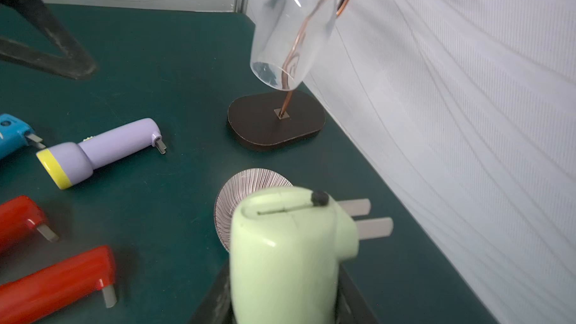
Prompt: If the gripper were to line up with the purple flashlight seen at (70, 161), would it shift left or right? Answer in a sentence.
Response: To reach the purple flashlight seen at (70, 161), the hand has to go left.

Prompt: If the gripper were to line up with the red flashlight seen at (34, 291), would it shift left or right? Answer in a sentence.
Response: To reach the red flashlight seen at (34, 291), the hand has to go left.

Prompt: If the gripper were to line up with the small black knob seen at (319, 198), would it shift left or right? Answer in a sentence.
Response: To reach the small black knob seen at (319, 198), the hand has to go right.

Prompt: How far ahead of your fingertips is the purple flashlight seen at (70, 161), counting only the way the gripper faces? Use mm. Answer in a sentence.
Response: Along where the gripper points, the separation between its tips and the purple flashlight seen at (70, 161) is 157 mm.

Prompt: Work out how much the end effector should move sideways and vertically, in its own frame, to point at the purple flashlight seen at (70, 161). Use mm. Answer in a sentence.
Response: The sideways and vertical offset from the gripper's axis to the purple flashlight seen at (70, 161) is 253 mm left and 42 mm down.

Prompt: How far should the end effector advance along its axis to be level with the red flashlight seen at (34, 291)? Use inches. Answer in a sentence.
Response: The forward distance from the fingertips along the gripper's pointing direction to the red flashlight seen at (34, 291) is 2.1 in.

